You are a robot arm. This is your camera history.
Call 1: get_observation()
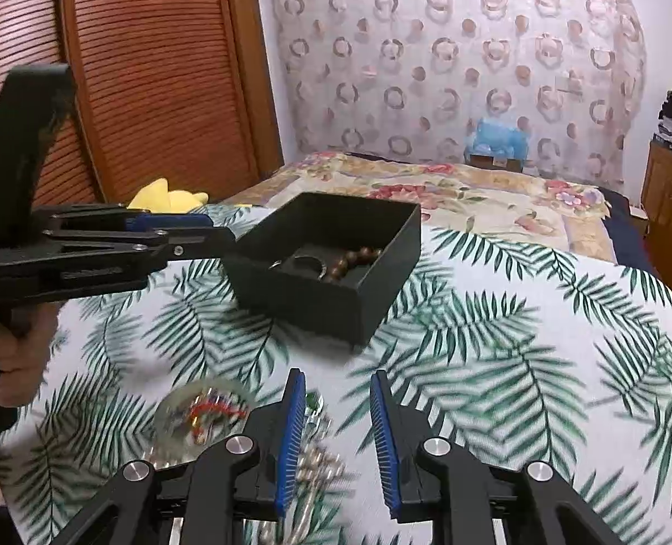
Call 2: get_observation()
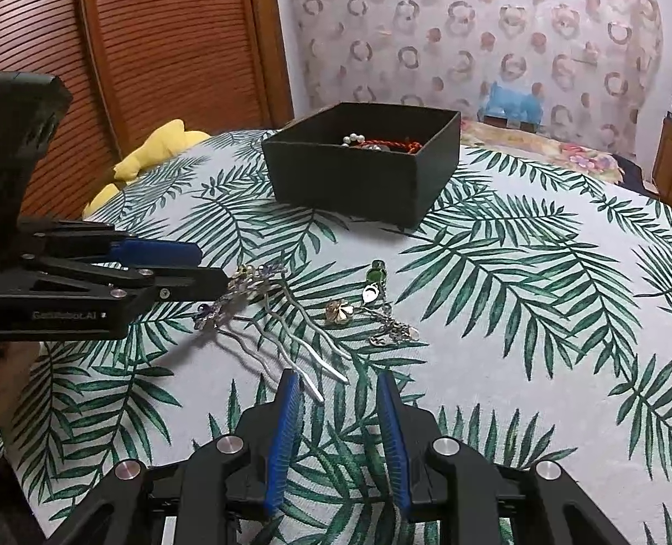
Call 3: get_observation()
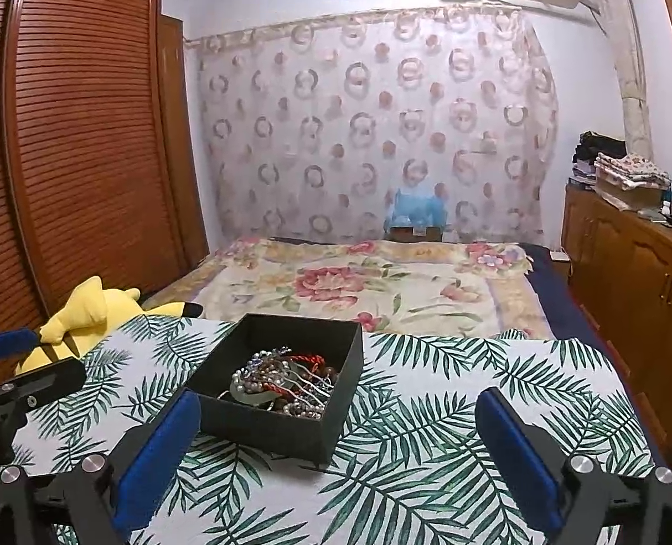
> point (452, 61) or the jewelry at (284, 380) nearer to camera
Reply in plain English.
The jewelry at (284, 380), I think.
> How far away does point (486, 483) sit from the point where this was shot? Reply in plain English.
It's roughly 8.0 inches from the lens.
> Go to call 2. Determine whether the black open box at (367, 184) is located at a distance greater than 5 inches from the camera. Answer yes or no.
yes
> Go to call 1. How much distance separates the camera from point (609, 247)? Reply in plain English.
It's about 30.9 inches away.
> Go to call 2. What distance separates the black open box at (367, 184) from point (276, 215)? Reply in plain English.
Roughly 3.3 inches.
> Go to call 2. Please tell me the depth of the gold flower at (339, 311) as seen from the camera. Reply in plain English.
That's 7.2 inches.
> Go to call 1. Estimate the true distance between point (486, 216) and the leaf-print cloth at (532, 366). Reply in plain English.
approx 35.5 inches
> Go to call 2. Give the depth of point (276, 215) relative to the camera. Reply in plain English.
10.8 inches.
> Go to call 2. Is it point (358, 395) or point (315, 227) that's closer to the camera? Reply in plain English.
Point (358, 395).
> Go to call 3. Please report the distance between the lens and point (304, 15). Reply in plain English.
It's roughly 68.2 inches from the lens.
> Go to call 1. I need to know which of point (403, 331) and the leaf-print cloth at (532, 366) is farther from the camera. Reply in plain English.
Point (403, 331) is deeper.
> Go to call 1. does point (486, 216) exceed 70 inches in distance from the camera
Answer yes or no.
no
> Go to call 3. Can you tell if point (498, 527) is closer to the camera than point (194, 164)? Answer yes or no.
yes
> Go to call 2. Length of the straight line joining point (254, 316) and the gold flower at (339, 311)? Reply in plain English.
1.9 inches
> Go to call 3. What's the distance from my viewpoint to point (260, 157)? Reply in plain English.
Its depth is about 84.9 inches.
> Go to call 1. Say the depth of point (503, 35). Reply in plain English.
55.4 inches, roughly.
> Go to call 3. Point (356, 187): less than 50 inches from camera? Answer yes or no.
no
